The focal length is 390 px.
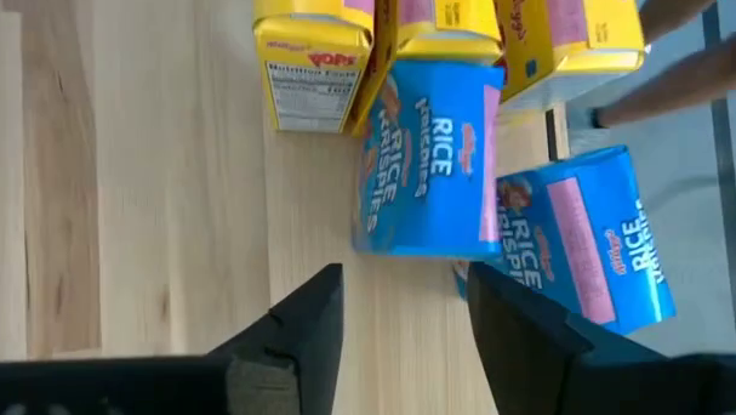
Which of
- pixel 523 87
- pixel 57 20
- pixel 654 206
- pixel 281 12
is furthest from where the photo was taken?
pixel 654 206

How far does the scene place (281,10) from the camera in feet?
0.405

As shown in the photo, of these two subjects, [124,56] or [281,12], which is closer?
[281,12]

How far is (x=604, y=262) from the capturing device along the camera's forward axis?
0.455 feet

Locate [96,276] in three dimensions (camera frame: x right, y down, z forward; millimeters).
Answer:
(-184, 46, 266)

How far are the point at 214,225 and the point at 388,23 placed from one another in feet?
0.646

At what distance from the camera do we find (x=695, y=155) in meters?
1.399

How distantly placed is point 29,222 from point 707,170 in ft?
6.121

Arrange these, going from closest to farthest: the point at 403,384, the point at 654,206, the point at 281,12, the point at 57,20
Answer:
the point at 281,12 → the point at 403,384 → the point at 57,20 → the point at 654,206

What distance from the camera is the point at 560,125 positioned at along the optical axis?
288 mm

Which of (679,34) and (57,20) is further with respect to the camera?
(679,34)

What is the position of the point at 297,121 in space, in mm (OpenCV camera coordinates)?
(-40, -49, 225)

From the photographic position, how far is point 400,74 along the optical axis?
5.69 inches

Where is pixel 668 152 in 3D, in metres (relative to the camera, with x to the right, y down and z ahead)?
(1.080, -0.198, 1.380)

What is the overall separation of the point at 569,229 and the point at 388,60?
9.1cm

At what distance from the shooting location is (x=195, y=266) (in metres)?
0.277

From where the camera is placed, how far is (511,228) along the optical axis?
0.165 meters

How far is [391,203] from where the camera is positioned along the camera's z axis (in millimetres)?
151

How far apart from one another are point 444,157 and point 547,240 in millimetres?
55

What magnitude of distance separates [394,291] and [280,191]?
96 millimetres

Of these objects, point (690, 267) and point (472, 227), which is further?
point (690, 267)

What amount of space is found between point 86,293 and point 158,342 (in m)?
0.058

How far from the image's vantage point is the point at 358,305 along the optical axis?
24.7 cm
